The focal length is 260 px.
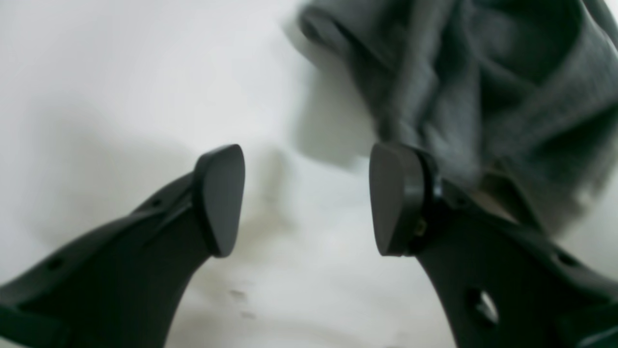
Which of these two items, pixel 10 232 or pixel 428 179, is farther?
pixel 10 232

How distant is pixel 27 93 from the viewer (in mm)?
215

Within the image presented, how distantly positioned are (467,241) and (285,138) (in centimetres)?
15.1

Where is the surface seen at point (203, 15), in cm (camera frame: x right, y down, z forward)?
(-8.7, -12.7, 20.5)

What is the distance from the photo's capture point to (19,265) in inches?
8.53

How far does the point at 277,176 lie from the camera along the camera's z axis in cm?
19.9

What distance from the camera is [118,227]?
61 millimetres

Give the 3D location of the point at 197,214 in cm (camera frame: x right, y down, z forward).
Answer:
(-3.5, 1.1, 7.9)

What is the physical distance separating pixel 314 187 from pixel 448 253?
12.9cm

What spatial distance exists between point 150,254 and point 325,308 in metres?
0.162

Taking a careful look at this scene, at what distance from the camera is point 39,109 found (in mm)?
213

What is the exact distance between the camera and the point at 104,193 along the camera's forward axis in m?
0.203

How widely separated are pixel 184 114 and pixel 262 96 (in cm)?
6.4

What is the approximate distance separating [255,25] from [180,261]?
0.613 feet

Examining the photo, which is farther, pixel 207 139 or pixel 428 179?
pixel 207 139

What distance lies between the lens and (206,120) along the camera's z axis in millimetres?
203

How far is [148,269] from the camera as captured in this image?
0.065m

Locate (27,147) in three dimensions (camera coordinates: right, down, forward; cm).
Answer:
(-23.9, -2.5, 21.4)

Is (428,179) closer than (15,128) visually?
Yes

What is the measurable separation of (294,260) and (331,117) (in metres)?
0.111

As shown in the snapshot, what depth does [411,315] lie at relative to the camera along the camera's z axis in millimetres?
194
